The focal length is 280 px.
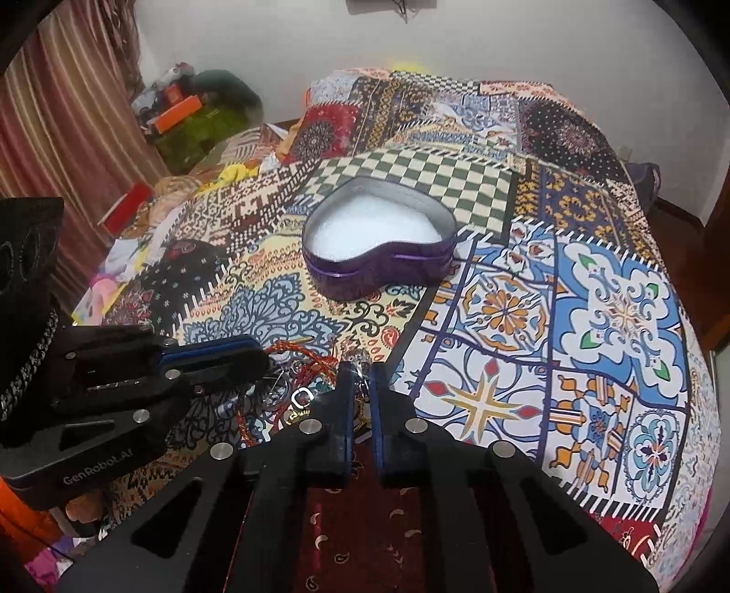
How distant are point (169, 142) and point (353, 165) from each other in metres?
1.657

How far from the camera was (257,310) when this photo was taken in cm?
18.0

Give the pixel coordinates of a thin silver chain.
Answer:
(363, 392)

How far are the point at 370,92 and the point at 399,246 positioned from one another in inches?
22.19

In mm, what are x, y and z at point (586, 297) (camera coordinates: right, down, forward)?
(162, -3, 149)

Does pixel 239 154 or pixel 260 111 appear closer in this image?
pixel 239 154

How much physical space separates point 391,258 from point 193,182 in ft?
3.266

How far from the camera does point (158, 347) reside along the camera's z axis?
118mm

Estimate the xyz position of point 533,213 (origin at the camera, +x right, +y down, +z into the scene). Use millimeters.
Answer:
(159, -79, 207)

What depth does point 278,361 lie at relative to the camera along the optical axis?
15.7 cm

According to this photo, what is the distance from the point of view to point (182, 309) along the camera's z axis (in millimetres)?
206

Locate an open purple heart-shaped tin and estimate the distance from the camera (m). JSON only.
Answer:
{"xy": [379, 247], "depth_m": 0.158}

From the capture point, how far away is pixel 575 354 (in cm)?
12.6

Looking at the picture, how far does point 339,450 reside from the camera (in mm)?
71

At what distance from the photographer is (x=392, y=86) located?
523 mm

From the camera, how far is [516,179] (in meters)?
0.228

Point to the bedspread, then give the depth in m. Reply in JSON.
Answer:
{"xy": [548, 319], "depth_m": 0.148}

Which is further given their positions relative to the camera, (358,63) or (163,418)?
(358,63)

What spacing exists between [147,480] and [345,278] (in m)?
0.170

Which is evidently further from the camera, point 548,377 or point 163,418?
point 548,377
